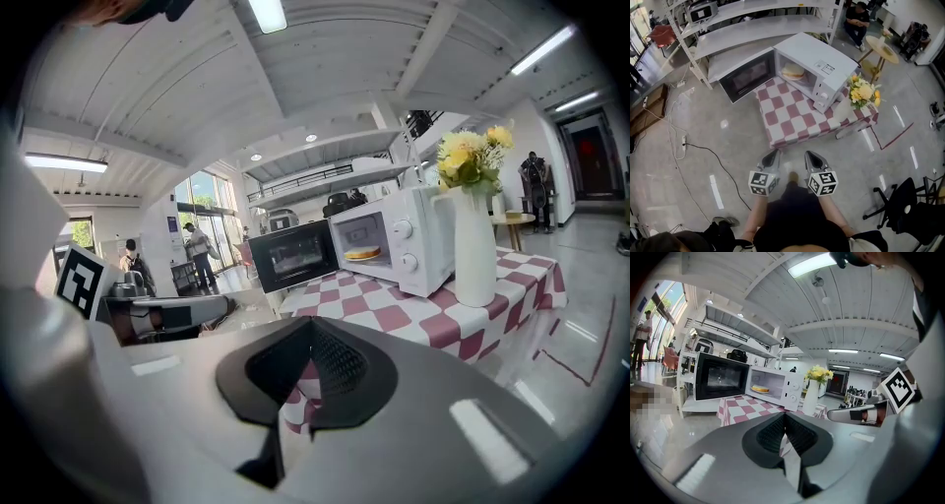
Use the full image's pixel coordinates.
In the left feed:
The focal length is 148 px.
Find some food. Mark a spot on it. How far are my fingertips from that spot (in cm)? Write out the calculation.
Where the fingertips would meet: pixel (304, 316), depth ≈ 10.7 cm
Food: pixel (362, 252), depth ≈ 54.1 cm
Forward = object depth − fingertip depth = 54.1 − 10.7 = 43.4 cm
Right of the fingertips ≈ 19.1 cm
Down from the fingertips ≈ -3.1 cm
Distance = √(forward² + right² + down²) = √(43.4² + 19.1² + (-3.1)²) = 47.5 cm
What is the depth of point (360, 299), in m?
0.387
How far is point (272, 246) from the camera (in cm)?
58.6
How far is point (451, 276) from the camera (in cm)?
32.1
